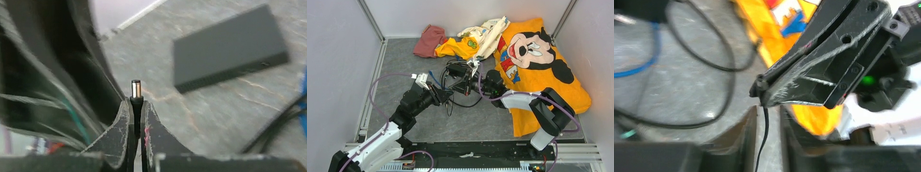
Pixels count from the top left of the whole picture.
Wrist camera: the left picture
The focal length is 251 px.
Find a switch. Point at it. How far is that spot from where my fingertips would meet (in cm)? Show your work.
Where the fingertips would meet: pixel (140, 108), depth ≈ 14.9 cm
Switch: pixel (230, 50), depth ≈ 35.5 cm
Forward = object depth − fingertip depth = 35.5 − 14.9 = 20.6 cm
Right of the fingertips ≈ 12.7 cm
Down from the fingertips ≈ -5.3 cm
Distance = √(forward² + right² + down²) = √(20.6² + 12.7² + (-5.3)²) = 24.8 cm
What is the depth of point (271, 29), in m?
0.339
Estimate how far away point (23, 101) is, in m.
0.167
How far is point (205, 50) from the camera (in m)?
0.382
